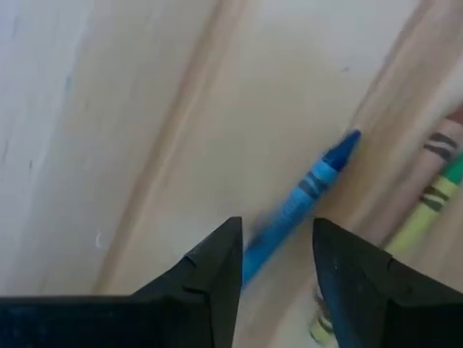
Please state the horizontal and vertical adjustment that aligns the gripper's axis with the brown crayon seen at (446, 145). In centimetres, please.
Translate 5.7 centimetres to the right and 2.9 centimetres up.
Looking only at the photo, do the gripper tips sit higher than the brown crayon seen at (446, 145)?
No.
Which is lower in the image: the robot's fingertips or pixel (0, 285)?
Pixel (0, 285) is lower in the image.
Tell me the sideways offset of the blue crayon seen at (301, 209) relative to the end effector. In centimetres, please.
0.7 centimetres to the right to line up with the blue crayon seen at (301, 209).
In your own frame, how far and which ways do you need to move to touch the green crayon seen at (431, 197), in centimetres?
About 5.3 centimetres to the right, 1.1 centimetres up and 0.4 centimetres forward.
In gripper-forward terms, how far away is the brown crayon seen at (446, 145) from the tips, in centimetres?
I'd say 0.8 centimetres.
